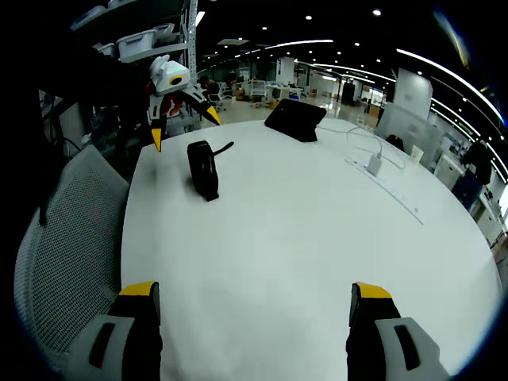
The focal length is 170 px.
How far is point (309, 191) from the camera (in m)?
0.316
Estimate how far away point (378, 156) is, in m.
0.351
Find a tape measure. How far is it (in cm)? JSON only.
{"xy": [202, 168], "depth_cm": 28.1}
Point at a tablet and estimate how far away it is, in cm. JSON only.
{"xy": [295, 119], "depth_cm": 53.4}
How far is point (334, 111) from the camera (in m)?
3.412
